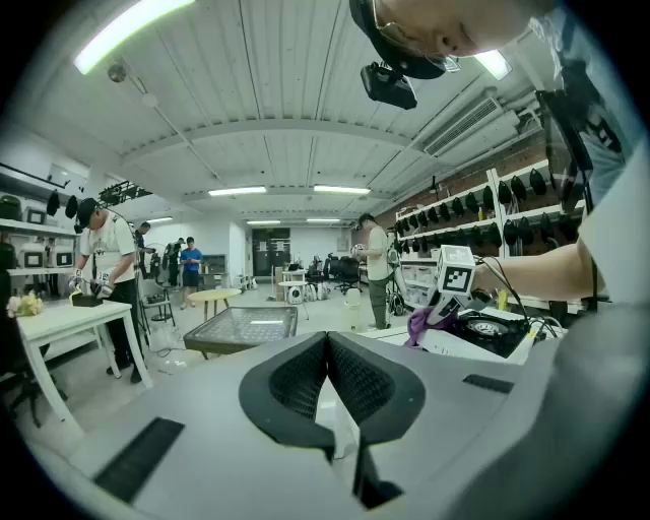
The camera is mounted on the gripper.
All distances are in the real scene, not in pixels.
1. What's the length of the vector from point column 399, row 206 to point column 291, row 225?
Roughly 349.9 cm.
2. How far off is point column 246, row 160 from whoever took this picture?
About 245.0 cm from the camera.
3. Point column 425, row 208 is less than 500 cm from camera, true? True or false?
True.
